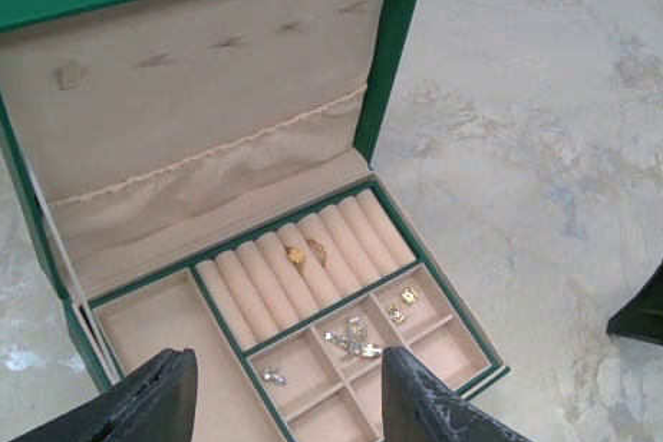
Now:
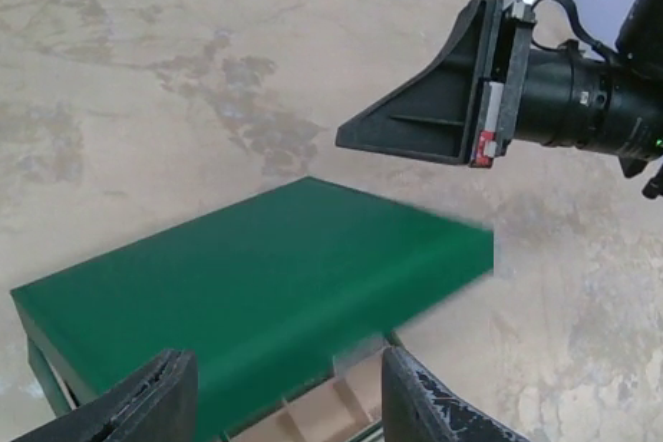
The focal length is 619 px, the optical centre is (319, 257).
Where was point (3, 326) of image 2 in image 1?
[41, 297]
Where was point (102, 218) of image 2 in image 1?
hidden
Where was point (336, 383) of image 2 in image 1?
hidden
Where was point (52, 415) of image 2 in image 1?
[90, 393]
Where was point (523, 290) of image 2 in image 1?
[600, 251]
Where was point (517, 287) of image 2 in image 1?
[594, 248]
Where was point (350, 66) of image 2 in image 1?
hidden
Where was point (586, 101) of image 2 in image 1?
moved
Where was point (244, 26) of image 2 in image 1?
out of view
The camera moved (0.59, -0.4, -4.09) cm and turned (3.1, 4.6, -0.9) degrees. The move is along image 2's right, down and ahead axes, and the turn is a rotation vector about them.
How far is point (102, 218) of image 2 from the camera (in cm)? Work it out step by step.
Same point in image 1: hidden, so can't triangulate
Estimated depth ≈ 48.4 cm
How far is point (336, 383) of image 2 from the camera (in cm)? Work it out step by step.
Same point in image 1: hidden, so can't triangulate
Estimated depth ≈ 44.4 cm
